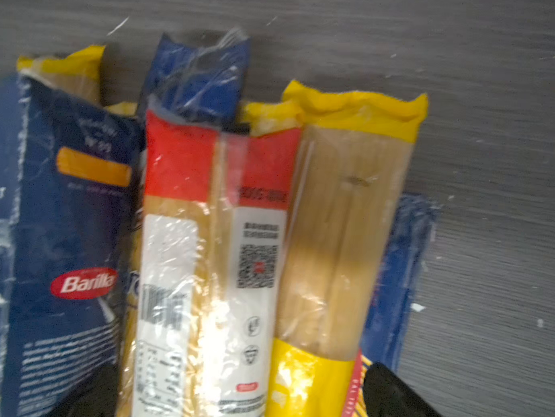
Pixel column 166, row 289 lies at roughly 144 mm from the camera.
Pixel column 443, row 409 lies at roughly 214 mm from the camera.
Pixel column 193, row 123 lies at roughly 150 mm from the camera.
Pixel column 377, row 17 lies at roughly 215 mm from the camera.
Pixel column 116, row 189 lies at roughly 151 mm from the camera.
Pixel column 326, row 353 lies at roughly 163 mm from the camera.
